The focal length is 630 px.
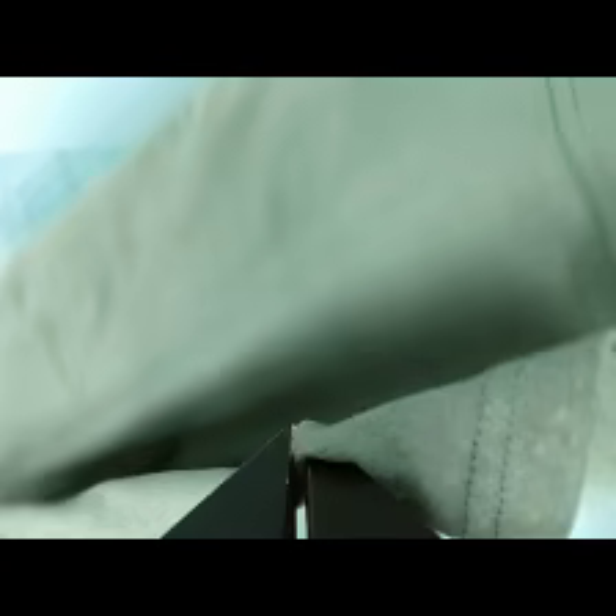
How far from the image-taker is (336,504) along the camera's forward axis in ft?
0.460

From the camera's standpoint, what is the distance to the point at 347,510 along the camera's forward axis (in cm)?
13.7

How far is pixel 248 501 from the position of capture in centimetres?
14.1

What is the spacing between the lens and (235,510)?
0.137m

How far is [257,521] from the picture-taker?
5.21 inches
